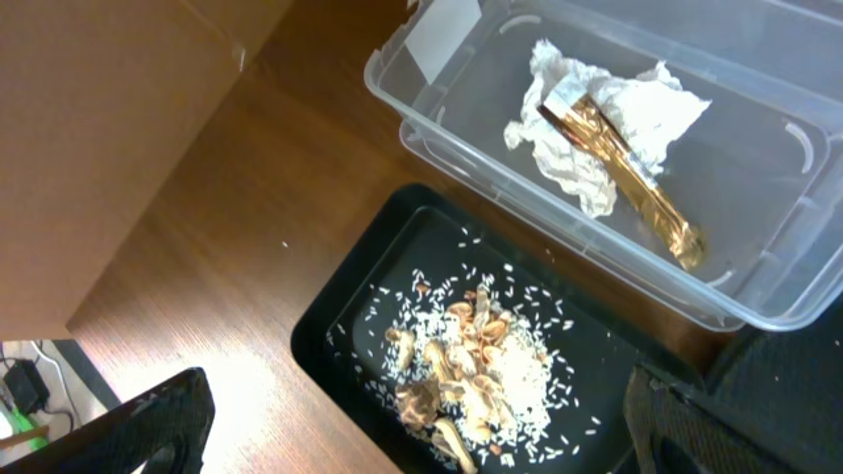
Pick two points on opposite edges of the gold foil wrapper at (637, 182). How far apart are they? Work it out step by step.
Physical size ≈ 14.6 cm
Edge pixels: (567, 107), (704, 255)
Apparent size = √((704 - 567)² + (255 - 107)²) = 202 px
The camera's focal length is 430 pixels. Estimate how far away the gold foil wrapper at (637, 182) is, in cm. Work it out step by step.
Depth = focal length · physical size / apparent size = 430 · 14.6 / 202 = 31.1 cm
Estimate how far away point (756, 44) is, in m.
0.31
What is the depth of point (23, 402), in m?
1.82
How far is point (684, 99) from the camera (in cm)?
31.8
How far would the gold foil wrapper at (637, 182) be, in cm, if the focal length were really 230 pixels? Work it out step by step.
Depth = focal length · physical size / apparent size = 230 · 14.6 / 202 = 16.6 cm
